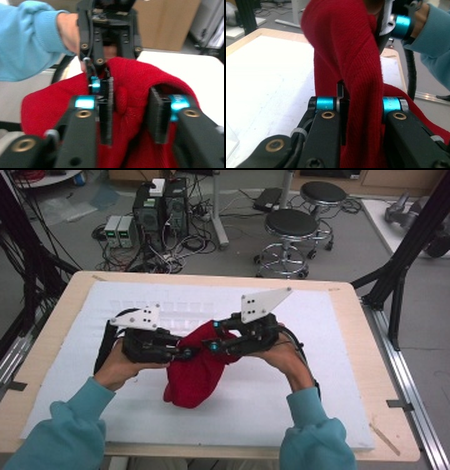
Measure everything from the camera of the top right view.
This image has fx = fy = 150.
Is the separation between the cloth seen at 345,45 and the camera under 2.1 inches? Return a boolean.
False
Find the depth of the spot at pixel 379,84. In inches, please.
2.9 inches
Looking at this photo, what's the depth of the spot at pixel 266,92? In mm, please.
348 millimeters
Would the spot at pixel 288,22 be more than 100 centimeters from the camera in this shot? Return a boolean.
True
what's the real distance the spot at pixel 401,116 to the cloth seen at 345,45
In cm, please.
4.5 centimeters
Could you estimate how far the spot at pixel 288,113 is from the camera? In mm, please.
309 millimeters
